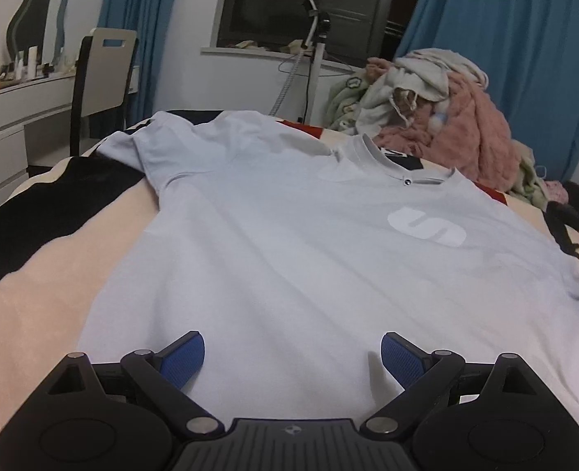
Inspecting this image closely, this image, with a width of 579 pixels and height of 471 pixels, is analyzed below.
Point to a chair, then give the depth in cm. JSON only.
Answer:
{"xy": [102, 79], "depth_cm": 90.8}

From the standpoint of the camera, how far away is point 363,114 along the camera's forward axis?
3.733 ft

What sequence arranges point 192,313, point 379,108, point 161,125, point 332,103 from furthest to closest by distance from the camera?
1. point 332,103
2. point 379,108
3. point 161,125
4. point 192,313

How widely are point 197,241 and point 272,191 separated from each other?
117 mm

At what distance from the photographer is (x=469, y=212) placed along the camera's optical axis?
396 millimetres

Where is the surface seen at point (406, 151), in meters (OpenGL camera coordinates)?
(0.440, 0.325, -1.078)

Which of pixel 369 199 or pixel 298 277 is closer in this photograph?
pixel 298 277

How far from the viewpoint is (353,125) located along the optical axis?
1.181 m

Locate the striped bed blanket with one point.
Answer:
(24, 305)

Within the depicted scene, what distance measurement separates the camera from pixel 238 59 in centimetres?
147.0

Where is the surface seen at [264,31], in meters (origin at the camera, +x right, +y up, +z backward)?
(-0.146, 1.163, -1.448)

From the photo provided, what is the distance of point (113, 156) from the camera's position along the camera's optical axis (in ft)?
0.939

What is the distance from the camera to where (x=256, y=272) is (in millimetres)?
204

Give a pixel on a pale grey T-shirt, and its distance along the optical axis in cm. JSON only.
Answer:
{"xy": [291, 243], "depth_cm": 24.1}

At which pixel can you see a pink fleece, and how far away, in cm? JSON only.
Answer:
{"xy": [455, 124], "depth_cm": 93.7}

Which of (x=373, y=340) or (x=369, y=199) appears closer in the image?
(x=373, y=340)

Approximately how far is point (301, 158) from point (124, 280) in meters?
0.301

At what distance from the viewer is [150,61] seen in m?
1.409

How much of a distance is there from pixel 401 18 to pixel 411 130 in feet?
2.956

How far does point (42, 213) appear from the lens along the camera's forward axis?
0.198m

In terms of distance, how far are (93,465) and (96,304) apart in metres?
0.137
